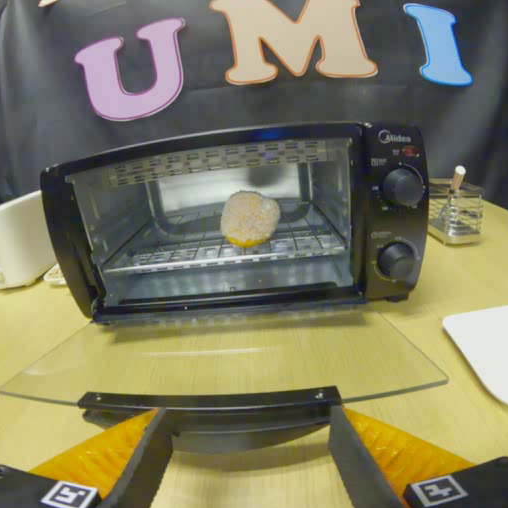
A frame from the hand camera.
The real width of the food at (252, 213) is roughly 0.054 meters.
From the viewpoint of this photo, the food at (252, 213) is 0.305 meters away.
